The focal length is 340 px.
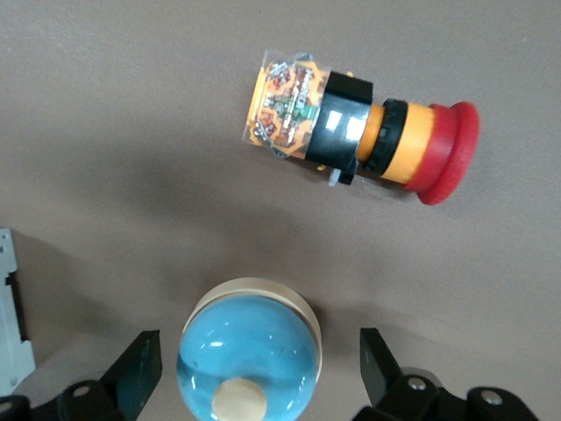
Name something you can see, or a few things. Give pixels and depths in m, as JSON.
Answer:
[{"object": "orange-and-red push button", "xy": [359, 127], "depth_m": 0.114}]

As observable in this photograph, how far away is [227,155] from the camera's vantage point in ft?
0.481

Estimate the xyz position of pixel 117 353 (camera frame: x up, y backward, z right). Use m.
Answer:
(-0.070, -0.165, -0.081)

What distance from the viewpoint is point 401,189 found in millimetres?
147

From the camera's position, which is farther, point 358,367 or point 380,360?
point 358,367

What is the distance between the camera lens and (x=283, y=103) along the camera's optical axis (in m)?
0.117

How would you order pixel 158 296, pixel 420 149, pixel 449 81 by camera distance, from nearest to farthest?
pixel 420 149 < pixel 449 81 < pixel 158 296

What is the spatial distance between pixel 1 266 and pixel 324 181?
14.9 centimetres

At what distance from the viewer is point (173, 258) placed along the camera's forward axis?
6.12 inches

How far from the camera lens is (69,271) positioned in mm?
158

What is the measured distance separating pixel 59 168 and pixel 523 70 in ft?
0.662

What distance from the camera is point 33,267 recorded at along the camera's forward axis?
158 millimetres

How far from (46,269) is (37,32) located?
104 mm

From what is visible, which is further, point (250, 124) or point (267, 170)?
point (267, 170)

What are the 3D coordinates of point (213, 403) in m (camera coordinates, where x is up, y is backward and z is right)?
(-0.070, -0.123, -0.025)

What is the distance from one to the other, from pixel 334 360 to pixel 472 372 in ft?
0.214

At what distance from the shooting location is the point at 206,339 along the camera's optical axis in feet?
0.426

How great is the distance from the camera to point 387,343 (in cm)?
15.9
